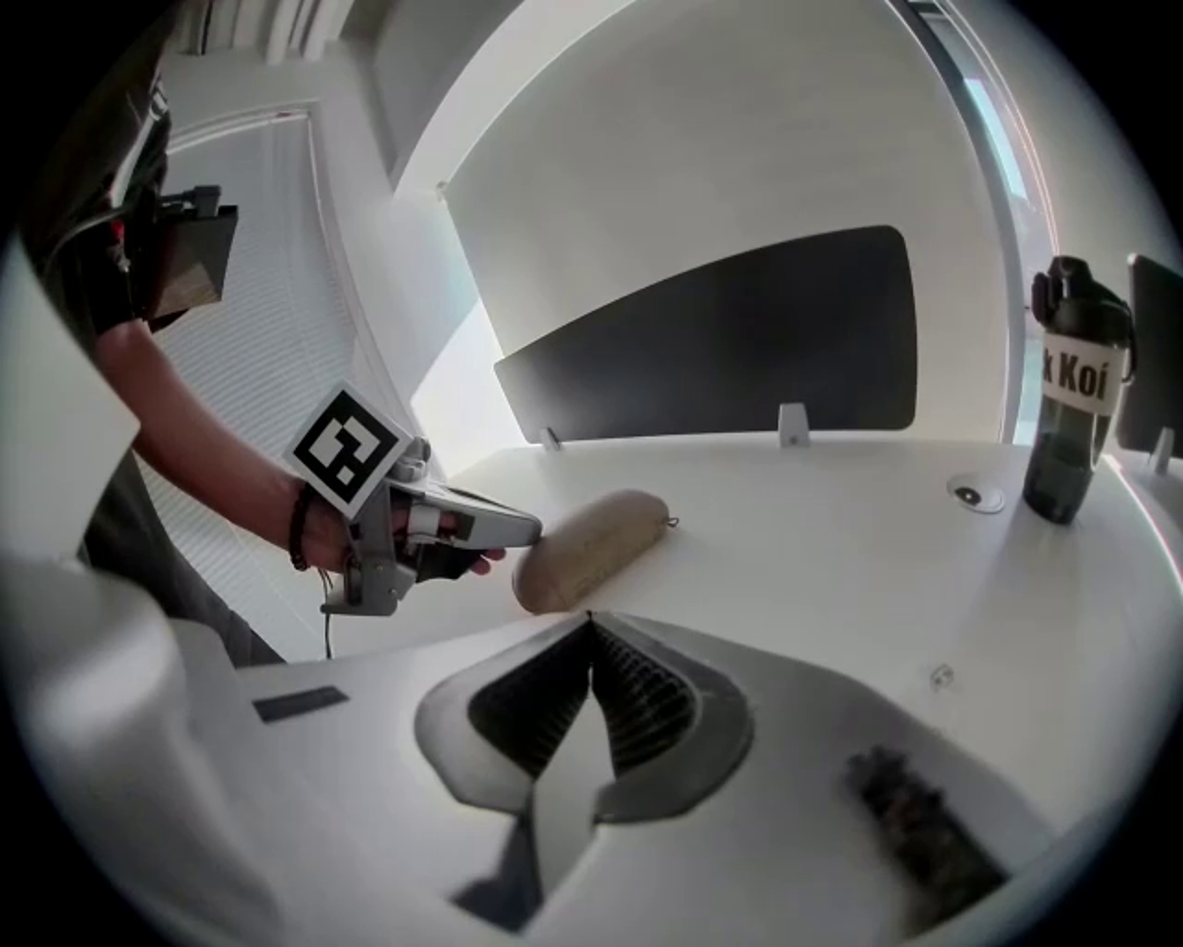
Q1. How far does the case extend at its longest? Use a full sentence.
A1. The actual length of the case is close to 0.159 metres.

Q2. What width must the gripper clear to close on the case? Use a full sentence.
A2. The case has a width of 0.067 metres.

